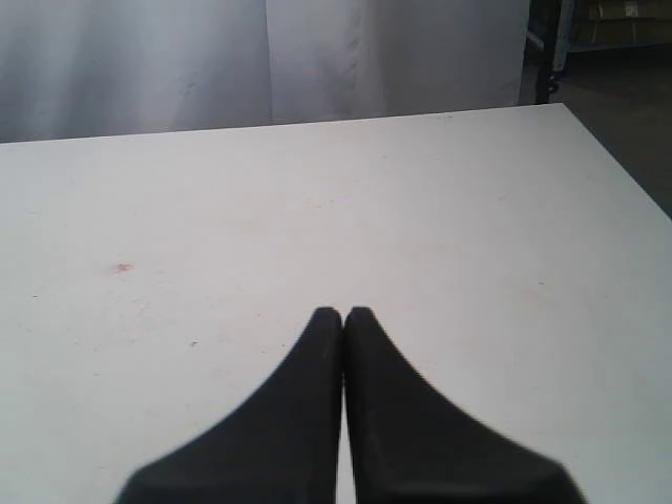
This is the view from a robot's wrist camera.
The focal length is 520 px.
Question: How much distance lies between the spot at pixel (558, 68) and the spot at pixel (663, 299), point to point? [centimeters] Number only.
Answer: 253.4

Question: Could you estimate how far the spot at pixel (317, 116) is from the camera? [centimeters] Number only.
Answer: 79.6

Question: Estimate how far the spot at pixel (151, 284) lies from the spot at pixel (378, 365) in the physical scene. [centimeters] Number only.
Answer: 37.4

